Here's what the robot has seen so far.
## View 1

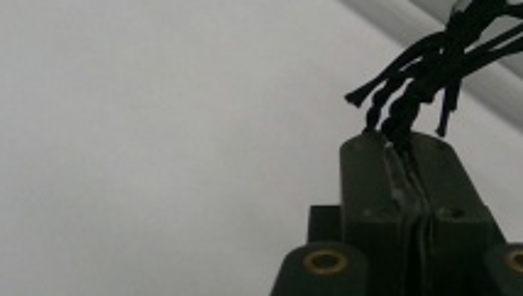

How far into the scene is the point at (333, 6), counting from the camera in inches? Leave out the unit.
8.5

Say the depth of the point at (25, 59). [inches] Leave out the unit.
9.4

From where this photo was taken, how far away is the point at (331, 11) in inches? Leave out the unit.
8.5

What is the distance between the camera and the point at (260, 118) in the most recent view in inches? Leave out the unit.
8.2

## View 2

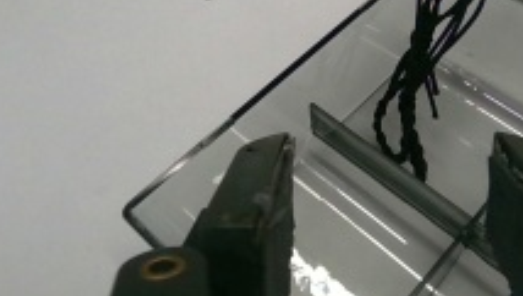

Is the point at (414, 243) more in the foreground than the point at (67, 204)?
Yes

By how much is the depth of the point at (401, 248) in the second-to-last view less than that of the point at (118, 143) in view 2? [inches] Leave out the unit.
4.9

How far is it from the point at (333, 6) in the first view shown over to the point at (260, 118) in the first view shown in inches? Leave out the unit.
2.2

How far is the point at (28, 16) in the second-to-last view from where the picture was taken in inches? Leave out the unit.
9.7

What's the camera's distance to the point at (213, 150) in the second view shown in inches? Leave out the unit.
5.6

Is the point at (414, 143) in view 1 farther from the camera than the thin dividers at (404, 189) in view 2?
No

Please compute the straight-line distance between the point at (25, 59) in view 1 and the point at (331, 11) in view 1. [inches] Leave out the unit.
5.1

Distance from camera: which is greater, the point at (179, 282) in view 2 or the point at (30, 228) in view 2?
point at (30, 228) in view 2

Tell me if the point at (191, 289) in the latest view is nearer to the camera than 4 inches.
Yes

